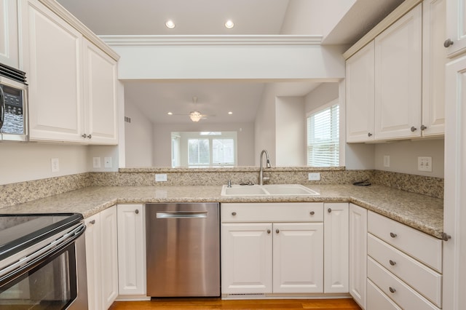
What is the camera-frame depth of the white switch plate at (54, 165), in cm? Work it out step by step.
Opposite edges: (54, 158), (55, 172)
Actual size across the view ~ 11.5 cm
Apparent size = sqrt((55 - 54)**2 + (172 - 158)**2) = 14 px
Focal length ~ 220 px
Distance from the camera = focal length * actual size / apparent size = 220 * 11.5 / 14 = 180.7 cm
